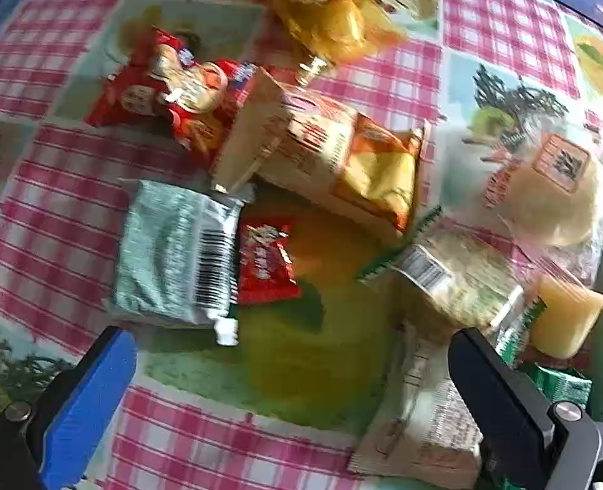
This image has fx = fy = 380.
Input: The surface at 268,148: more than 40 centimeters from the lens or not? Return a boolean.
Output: false
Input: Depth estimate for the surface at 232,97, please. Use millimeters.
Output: 186
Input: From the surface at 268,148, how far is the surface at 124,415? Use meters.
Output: 0.147
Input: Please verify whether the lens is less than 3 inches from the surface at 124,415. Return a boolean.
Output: false
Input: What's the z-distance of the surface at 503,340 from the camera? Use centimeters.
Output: 14.5
